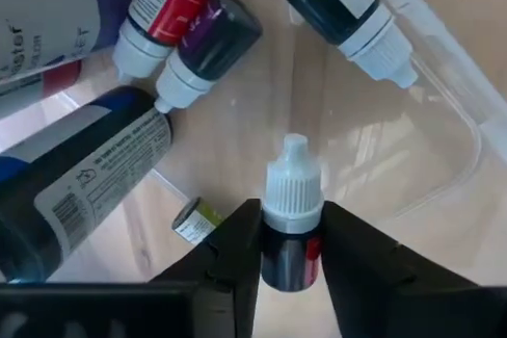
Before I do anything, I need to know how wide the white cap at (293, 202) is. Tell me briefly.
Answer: 1.4 centimetres wide.
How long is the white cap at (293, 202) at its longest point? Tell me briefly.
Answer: About 2.6 centimetres, I think.
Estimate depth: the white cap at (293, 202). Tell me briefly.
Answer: Its depth is about 8.8 centimetres.
